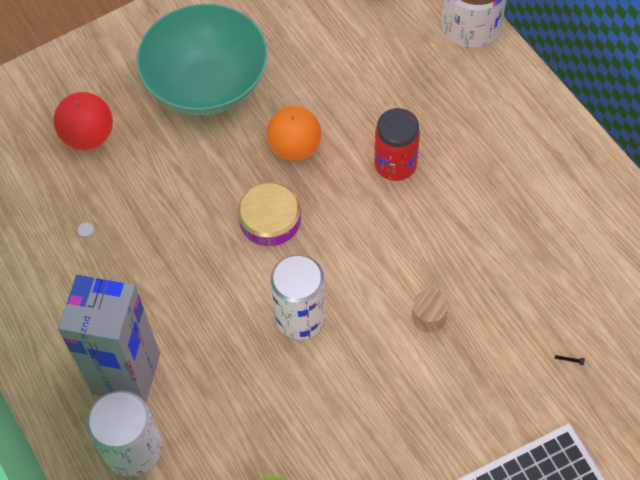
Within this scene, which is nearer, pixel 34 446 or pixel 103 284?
pixel 103 284

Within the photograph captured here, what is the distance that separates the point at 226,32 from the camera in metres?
1.75

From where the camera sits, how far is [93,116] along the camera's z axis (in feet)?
5.37

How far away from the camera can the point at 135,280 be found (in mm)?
1594

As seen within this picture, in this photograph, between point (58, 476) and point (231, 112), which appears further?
point (231, 112)

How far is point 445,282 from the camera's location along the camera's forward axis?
5.189 feet

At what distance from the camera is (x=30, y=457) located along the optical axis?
1385 mm

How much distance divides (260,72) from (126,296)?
1.550ft

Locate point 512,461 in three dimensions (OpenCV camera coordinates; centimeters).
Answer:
(23.4, 27.0, 144.6)

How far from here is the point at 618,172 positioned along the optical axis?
1.66 meters

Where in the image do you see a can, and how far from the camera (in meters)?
(298, 296), 1.442 meters

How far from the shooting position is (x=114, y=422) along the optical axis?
138.4 centimetres

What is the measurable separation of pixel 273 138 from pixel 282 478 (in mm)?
476

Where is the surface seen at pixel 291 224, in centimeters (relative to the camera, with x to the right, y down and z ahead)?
(-3.8, -2.1, 159.0)

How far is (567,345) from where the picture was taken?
1535 mm

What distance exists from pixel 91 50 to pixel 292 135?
37.0 cm

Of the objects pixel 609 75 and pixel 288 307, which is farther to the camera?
pixel 609 75

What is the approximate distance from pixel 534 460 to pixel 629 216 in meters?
0.38
